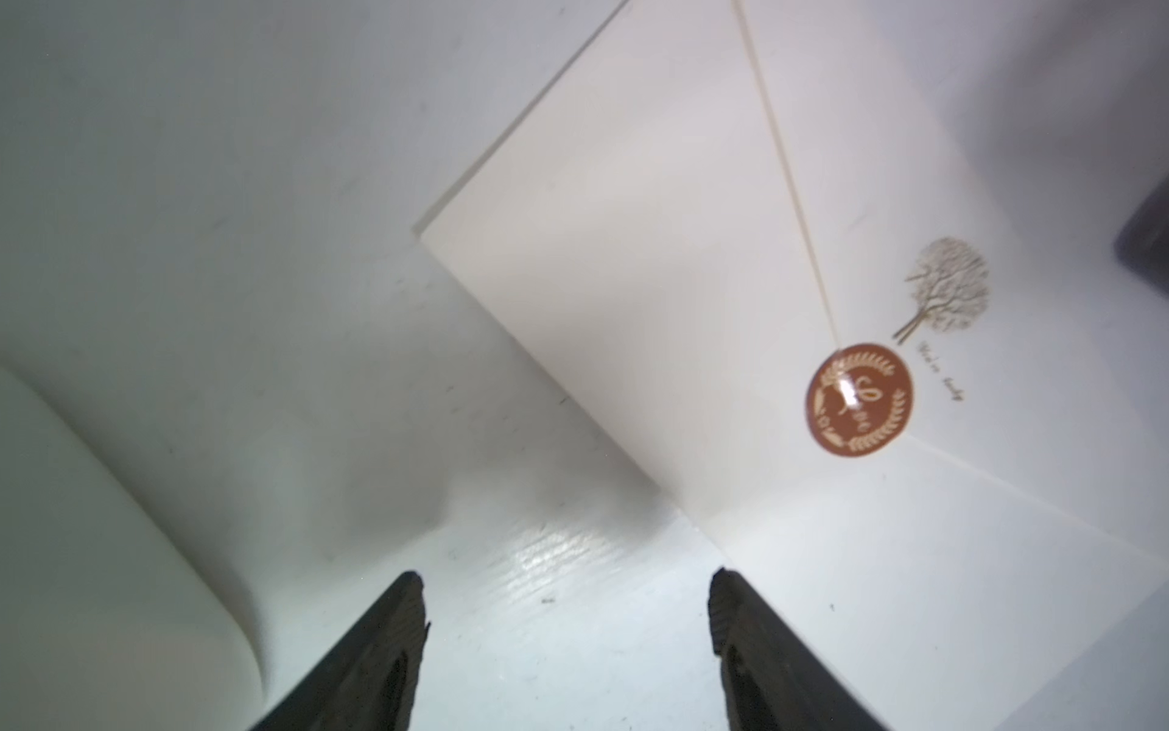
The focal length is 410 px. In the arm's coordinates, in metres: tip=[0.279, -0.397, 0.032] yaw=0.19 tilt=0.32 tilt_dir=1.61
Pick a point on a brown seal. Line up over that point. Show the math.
Brown seal: at (862, 384)
Where the gripper would land: (575, 545)
Gap right in the picture ≈ 0.075 m
Gap up in the picture ≈ 0.042 m
Picture right, in the arm's axes = (cos(yaw), sin(yaw)) = (cos(0.19), sin(0.19)) = (0.982, 0.189)
Picture up, in the arm's axes = (-sin(yaw), cos(yaw)) = (-0.189, 0.982)
Move = gap right × picture right + gap up × picture up = 0.075 × (0.982, 0.189) + 0.042 × (-0.189, 0.982) = (0.066, 0.055) m
Goal = tip + move = (0.279, -0.397) + (0.066, 0.055) = (0.345, -0.342) m
Length of the move = √(0.066² + 0.055²) = 0.086 m
Lined up before moving (within 0.02 m)? 0.086 ≥ 0.02, so no
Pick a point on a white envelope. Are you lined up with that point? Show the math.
White envelope: at (947, 569)
Where the gripper would land: (575, 545)
Gap right in the picture ≈ 0.107 m
Gap up in the picture ≈ -0.009 m
Picture right, in the arm's axes = (cos(yaw), sin(yaw)) = (cos(0.19), sin(0.19)) = (0.982, 0.189)
Picture up, in the arm's axes = (-sin(yaw), cos(yaw)) = (-0.189, 0.982)
Move = gap right × picture right + gap up × picture up = 0.107 × (0.982, 0.189) + (-0.009) × (-0.189, 0.982) = (0.107, 0.011) m
Goal = tip + move = (0.279, -0.397) + (0.107, 0.011) = (0.386, -0.386) m
Length of the move = √(0.107² + 0.011²) = 0.108 m
Lined up (within 0.02 m)? 0.108 ≥ 0.02, so no
